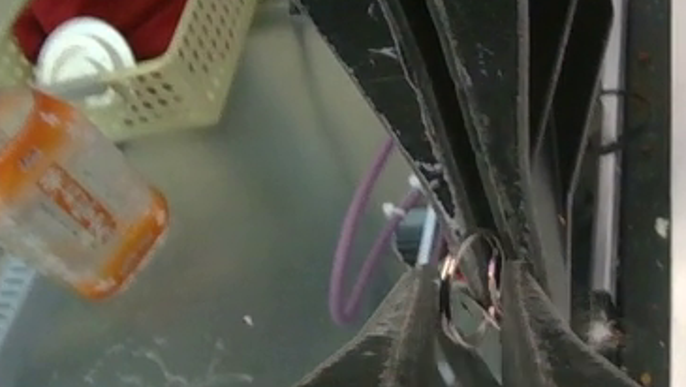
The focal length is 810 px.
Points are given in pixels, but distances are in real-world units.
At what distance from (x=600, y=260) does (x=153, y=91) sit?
38.9 centimetres

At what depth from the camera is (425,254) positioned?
540 mm

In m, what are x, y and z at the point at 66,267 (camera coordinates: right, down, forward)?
(-0.188, 0.052, 0.601)

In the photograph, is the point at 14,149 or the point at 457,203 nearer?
the point at 457,203

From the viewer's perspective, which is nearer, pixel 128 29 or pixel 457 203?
pixel 457 203

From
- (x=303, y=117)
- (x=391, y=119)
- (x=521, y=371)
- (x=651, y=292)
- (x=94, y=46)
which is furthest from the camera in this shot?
(x=94, y=46)

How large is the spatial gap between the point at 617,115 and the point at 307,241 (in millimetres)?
237

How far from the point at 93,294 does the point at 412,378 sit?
0.557 meters

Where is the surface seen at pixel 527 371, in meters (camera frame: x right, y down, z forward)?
(0.023, 0.022, 0.098)

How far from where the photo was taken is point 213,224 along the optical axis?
0.643 m

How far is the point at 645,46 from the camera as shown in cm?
57.4

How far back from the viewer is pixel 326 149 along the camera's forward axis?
642mm

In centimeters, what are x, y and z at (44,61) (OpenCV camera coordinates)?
(-25.6, -11.6, 75.7)

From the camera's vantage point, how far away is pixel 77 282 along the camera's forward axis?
0.613 metres

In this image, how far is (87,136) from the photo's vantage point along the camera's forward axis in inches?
22.89

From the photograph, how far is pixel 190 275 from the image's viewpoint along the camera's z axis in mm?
622

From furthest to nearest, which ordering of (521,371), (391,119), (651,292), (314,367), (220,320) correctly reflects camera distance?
(220,320), (314,367), (651,292), (391,119), (521,371)

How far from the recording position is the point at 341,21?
0.147 m

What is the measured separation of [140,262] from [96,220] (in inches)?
2.24

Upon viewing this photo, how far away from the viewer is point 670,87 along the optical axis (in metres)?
0.541

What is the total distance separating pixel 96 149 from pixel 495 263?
0.469 meters

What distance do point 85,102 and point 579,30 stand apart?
59.4 cm

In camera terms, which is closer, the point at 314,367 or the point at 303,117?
the point at 314,367
